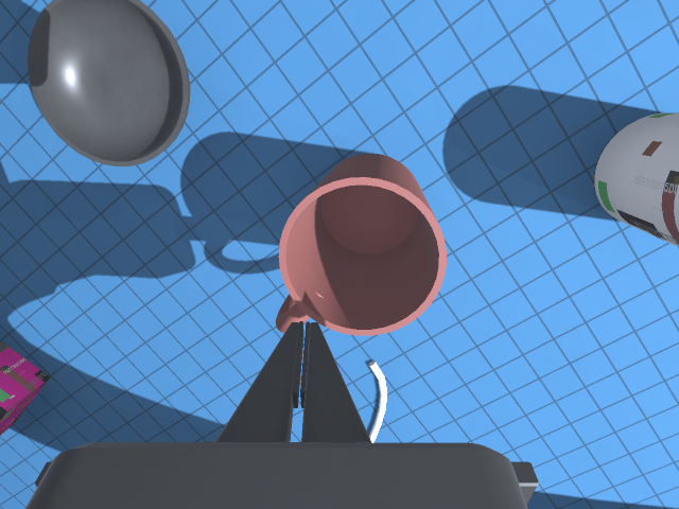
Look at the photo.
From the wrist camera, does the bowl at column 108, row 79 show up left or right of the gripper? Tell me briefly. Left.
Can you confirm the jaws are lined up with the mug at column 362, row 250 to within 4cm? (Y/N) N
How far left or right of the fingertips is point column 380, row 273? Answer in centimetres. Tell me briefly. 3.7cm right.
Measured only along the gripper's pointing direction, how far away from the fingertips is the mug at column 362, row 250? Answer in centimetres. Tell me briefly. About 12.3cm.
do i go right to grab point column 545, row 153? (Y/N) Y
